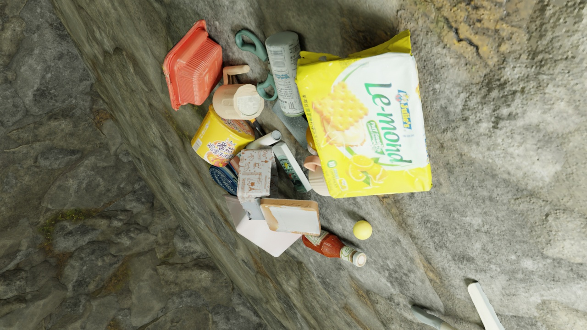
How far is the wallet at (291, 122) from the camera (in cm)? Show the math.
Endpoints: (273, 104), (307, 146)
Physical span ~ 11.2 cm
Span in the image = sqrt((307 - 273)**2 + (146 - 104)**2) = 54 px
Focal length ~ 420 px
Depth = focal length * physical span / span in the image = 420 * 11.2 / 54 = 87.1 cm
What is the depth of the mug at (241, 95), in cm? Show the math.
Endpoints: (239, 65), (239, 119)
Physical span ~ 12.5 cm
Span in the image = 119 - 65 = 54 px
Depth = focal length * physical span / span in the image = 420 * 12.5 / 54 = 97.2 cm
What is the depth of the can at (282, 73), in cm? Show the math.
Endpoints: (280, 32), (293, 116)
Physical span ~ 15.4 cm
Span in the image = sqrt((293 - 280)**2 + (116 - 32)**2) = 85 px
Depth = focal length * physical span / span in the image = 420 * 15.4 / 85 = 76.1 cm
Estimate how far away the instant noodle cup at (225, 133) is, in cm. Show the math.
Endpoints: (206, 113), (254, 139)
Physical span ~ 13.8 cm
Span in the image = sqrt((254 - 206)**2 + (139 - 113)**2) = 55 px
Depth = focal length * physical span / span in the image = 420 * 13.8 / 55 = 105.4 cm
